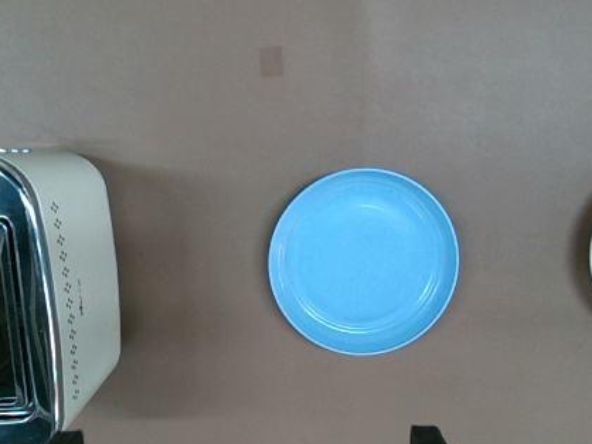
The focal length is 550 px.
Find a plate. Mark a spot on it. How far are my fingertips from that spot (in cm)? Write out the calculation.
Where the fingertips would meet: pixel (251, 440), depth ≈ 16.4 cm
Plate: pixel (364, 241), depth ≈ 58.4 cm
Ahead = object depth - fingertip depth = 58.4 - 16.4 = 42.0 cm
Right of the fingertips ≈ 9.4 cm
Down from the fingertips ≈ -5.3 cm
Straight-line distance = sqrt(ahead^2 + right^2 + down^2) = sqrt(42.0^2 + 9.4^2 + (-5.3)^2) = 43.4 cm
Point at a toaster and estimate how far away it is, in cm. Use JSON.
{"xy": [13, 223], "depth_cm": 40.4}
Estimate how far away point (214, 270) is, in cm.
59.3
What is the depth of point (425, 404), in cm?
61.9
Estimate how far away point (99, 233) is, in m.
0.527
